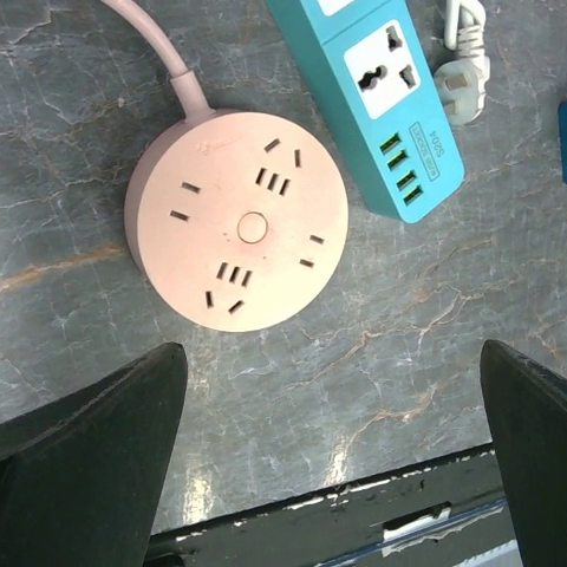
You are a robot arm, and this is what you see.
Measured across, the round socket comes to 102 millimeters.
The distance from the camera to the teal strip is 238 millimeters.
